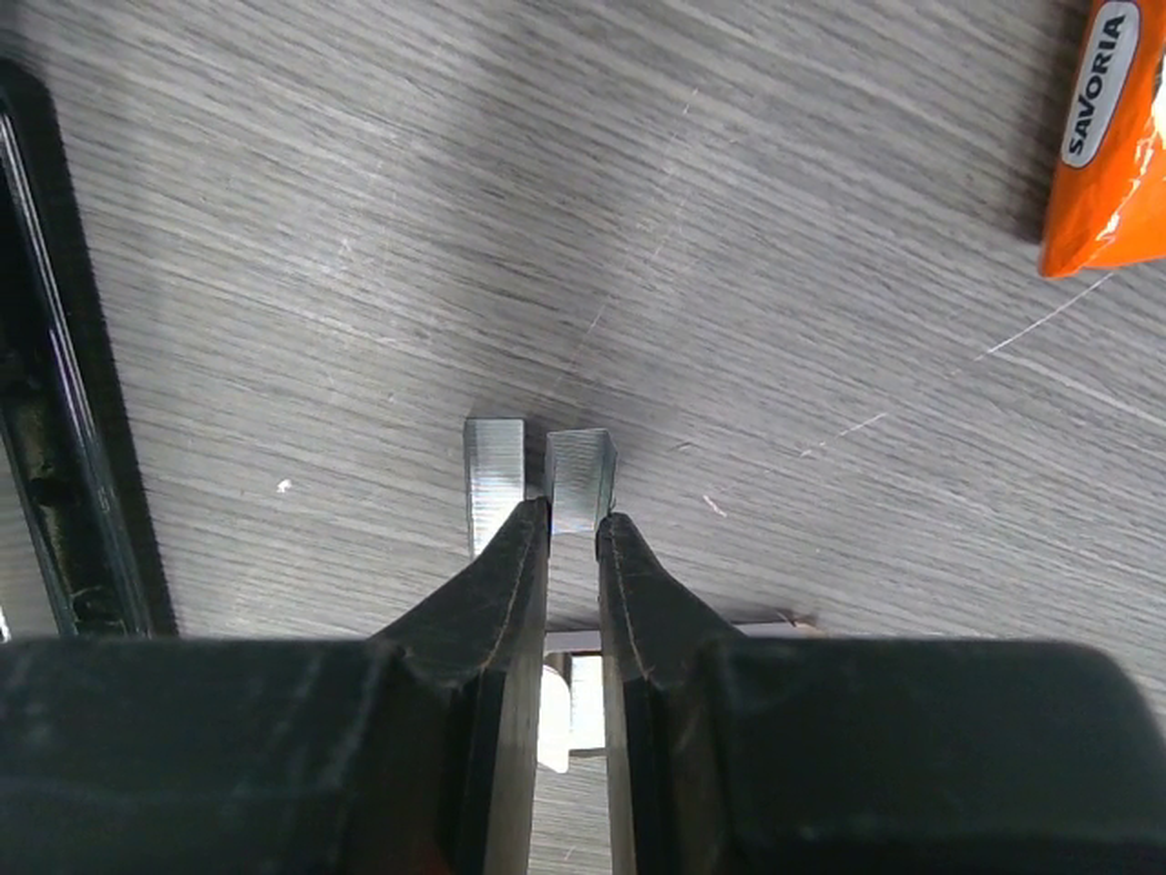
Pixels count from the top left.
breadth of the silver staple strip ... 1.5 centimetres.
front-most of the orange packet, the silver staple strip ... The orange packet.
